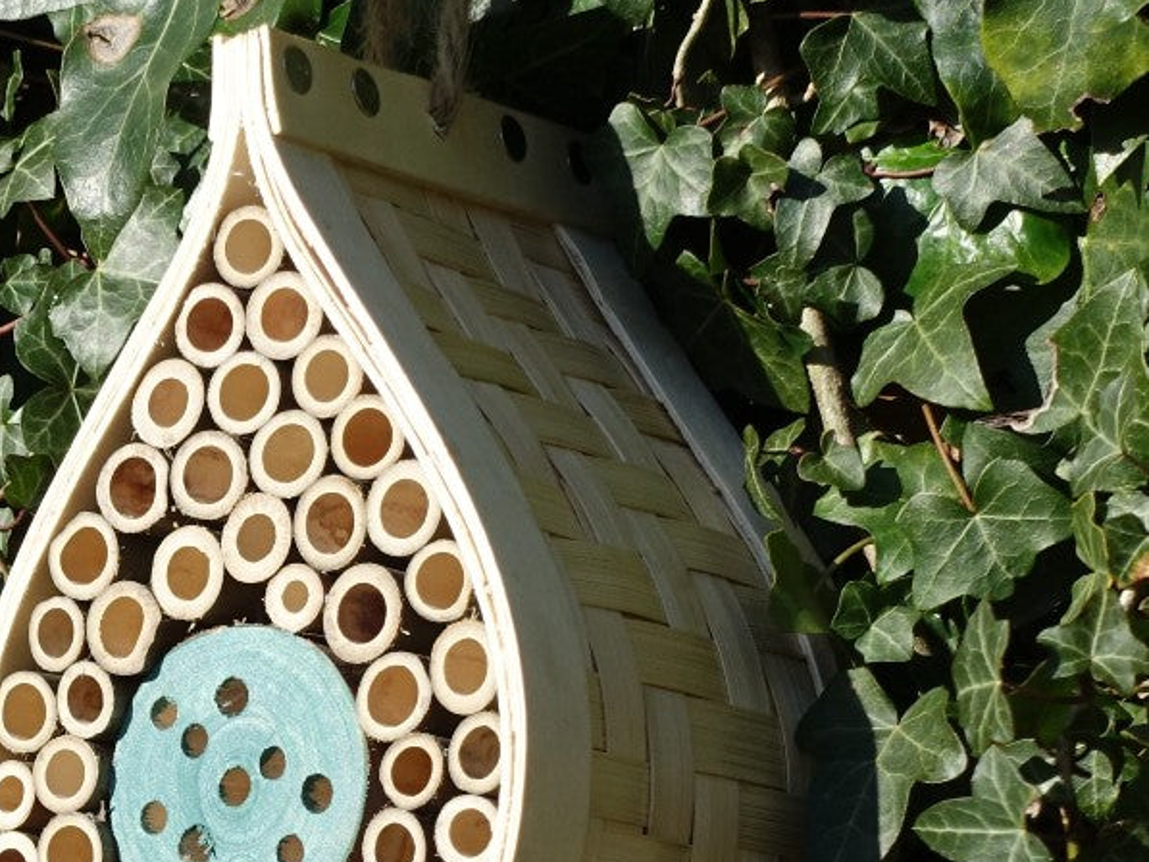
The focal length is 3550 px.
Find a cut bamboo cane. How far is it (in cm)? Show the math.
Position in the image: (403, 508)
Opposite edges: (395, 555), (410, 460)
Apparent span = sqrt((410 - 395)**2 + (555 - 460)**2) = 96 px
True span ~ 1.8 cm
Depth = focal length * true span / apparent span = 3550 * 1.8 / 96 = 66.6 cm
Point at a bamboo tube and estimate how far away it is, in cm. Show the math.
Position in the image: (462, 668)
Opposite edges: (462, 618), (462, 714)
Apparent span = 714 - 618 = 96 px
True span ~ 1.8 cm
Depth = focal length * true span / apparent span = 3550 * 1.8 / 96 = 66.6 cm
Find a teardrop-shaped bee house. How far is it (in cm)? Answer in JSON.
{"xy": [389, 662], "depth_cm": 67.3}
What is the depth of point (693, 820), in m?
0.68
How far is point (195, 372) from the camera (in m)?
0.71
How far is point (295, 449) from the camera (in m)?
0.69
